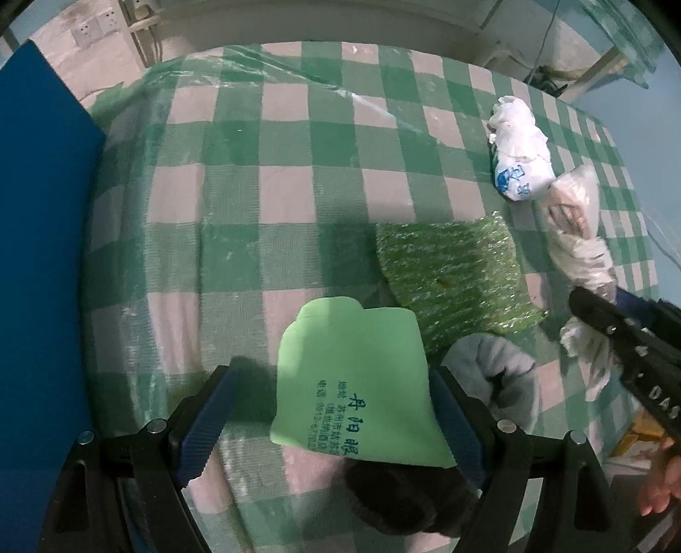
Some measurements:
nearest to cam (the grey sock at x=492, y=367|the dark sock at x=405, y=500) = dark sock
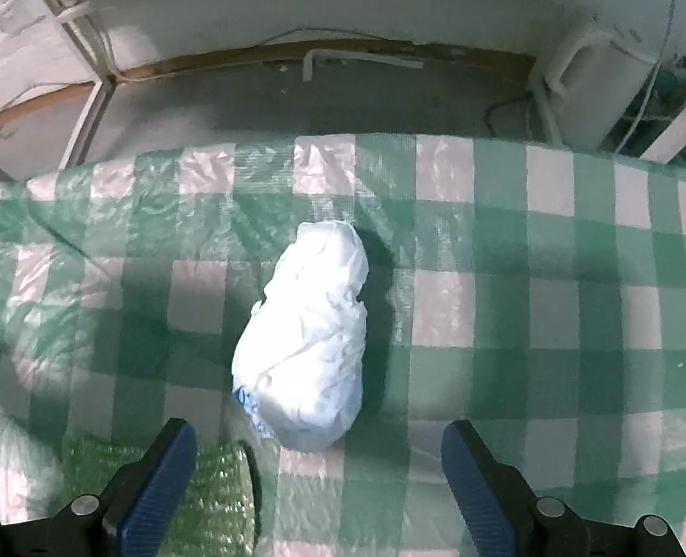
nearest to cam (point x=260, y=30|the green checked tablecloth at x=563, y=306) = green checked tablecloth at x=563, y=306
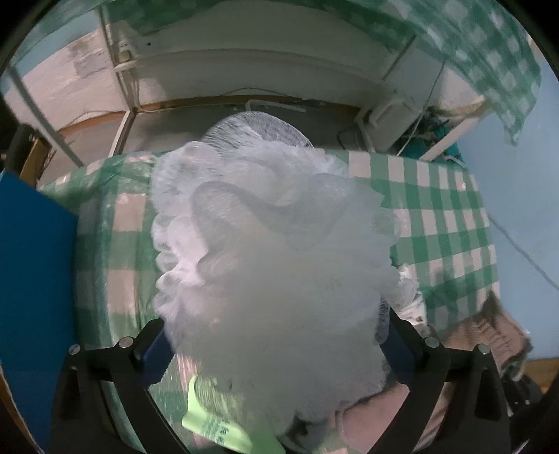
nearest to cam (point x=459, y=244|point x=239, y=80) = point x=459, y=244
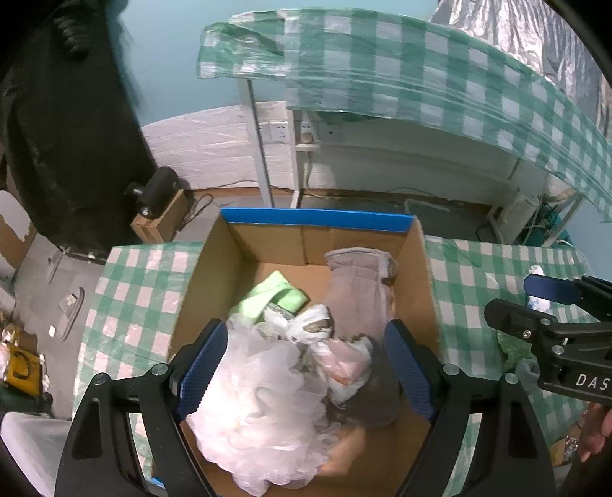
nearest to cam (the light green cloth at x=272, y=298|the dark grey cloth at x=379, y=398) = dark grey cloth
